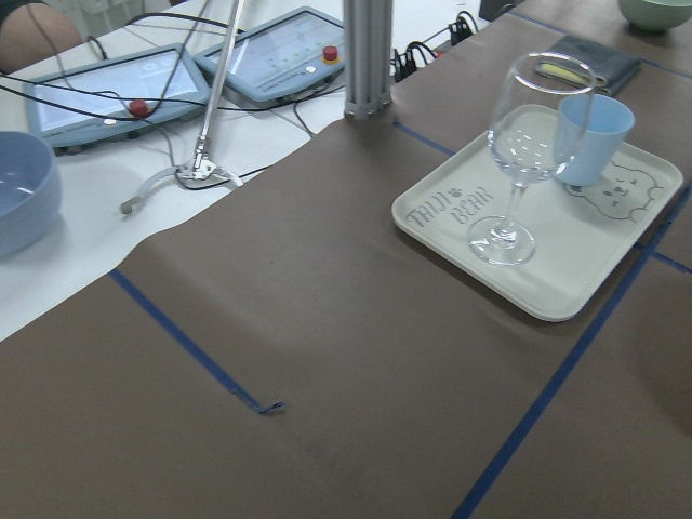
Which has the lower depth value, point (522, 415) or point (346, 284)?
point (522, 415)
I want to know how far point (300, 387) is from the camera. (Unit: cm)
43.7
Give me the range from the camera to point (474, 107). (Unit: cm)
70.5
How far is point (513, 448) from me, looking through this camera, in cm?
40.2
how far away is point (629, 147) from the camera in this shot
(Unit: cm)
63.1
Along the viewing direction, how far away is point (536, 498), in cm?
37.7
